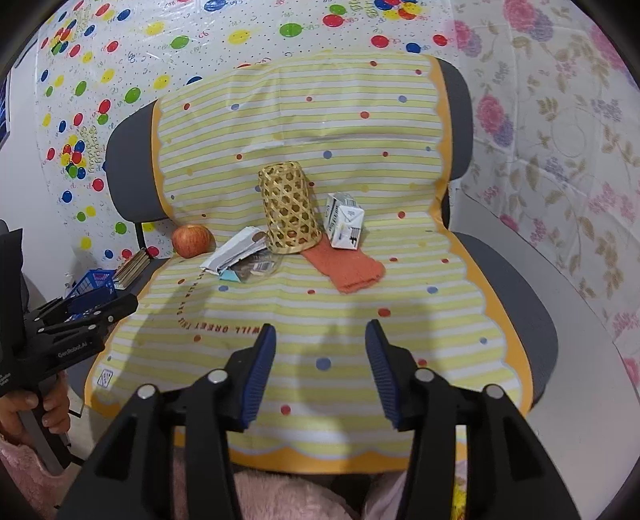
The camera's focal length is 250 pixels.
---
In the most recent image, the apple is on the left.
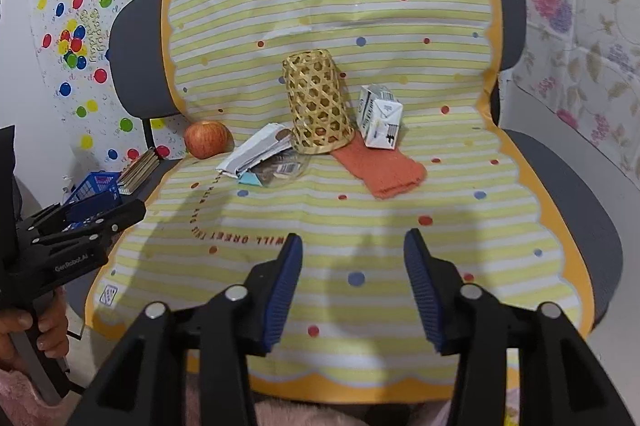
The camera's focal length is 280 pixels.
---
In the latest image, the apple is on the left.
